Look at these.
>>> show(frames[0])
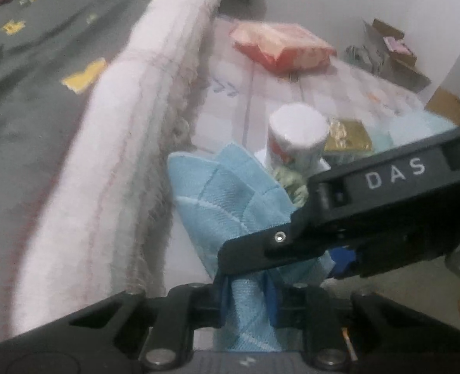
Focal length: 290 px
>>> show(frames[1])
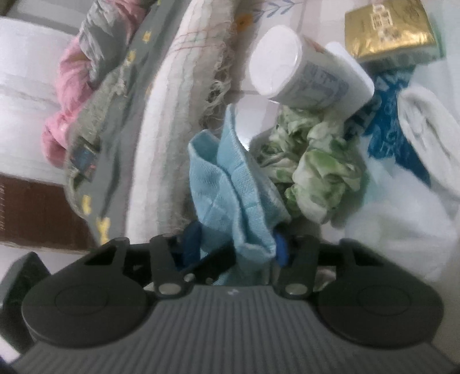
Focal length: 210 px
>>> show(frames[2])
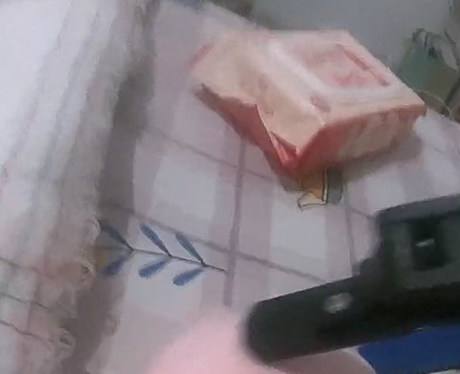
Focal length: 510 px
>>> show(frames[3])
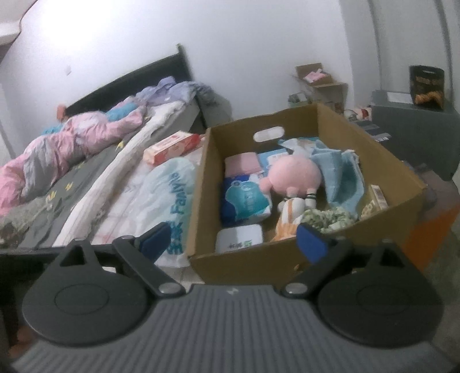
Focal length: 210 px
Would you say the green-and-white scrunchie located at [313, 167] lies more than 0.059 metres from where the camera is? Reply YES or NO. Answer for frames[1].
YES.
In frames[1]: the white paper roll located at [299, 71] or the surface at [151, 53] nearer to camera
The white paper roll located at [299, 71].
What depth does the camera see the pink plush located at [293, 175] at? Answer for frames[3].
0.370 metres.
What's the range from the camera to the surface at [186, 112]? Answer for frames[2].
0.355 metres.
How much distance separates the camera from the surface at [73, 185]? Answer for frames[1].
0.531 metres.
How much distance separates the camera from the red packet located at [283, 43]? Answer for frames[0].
0.411 metres.
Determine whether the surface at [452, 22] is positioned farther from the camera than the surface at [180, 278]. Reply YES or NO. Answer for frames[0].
YES.
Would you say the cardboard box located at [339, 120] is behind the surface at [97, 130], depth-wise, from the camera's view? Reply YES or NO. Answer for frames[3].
NO.
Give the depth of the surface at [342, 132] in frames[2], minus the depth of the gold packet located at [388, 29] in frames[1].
0.244 metres.
